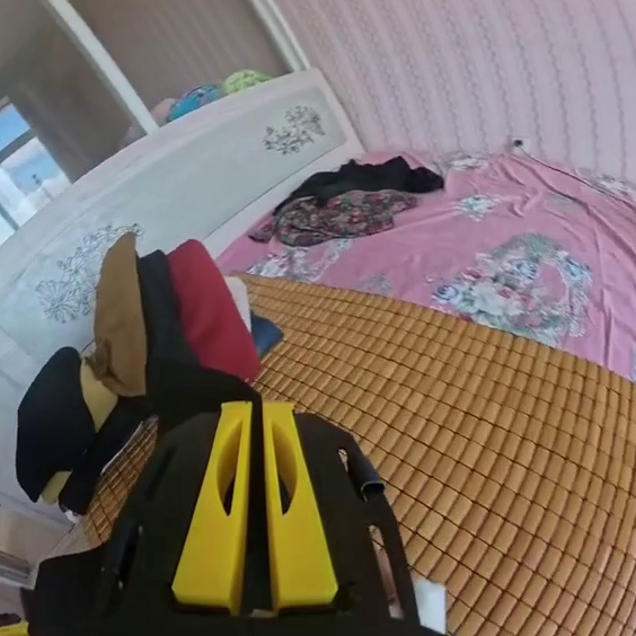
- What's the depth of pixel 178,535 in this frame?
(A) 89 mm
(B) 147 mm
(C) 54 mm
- C
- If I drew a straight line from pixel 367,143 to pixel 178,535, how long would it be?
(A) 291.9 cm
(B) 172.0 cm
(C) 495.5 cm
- B
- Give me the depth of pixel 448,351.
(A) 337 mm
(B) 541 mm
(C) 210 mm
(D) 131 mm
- B
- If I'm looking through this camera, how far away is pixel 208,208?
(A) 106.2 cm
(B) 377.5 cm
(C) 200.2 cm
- A
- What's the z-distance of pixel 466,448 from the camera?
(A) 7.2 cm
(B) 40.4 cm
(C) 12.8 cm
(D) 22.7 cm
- B
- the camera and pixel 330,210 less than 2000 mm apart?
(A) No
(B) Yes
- B
